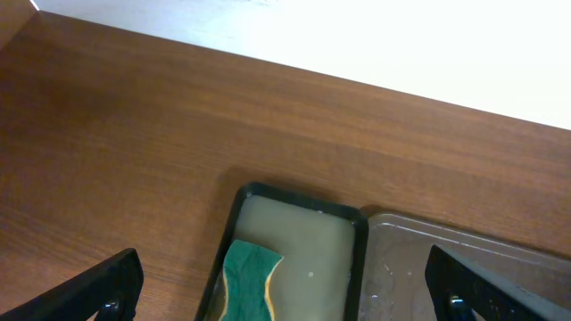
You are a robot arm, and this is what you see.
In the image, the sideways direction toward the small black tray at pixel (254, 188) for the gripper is left.
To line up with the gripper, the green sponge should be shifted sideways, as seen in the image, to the right.
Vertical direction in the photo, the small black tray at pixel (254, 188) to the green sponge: down.
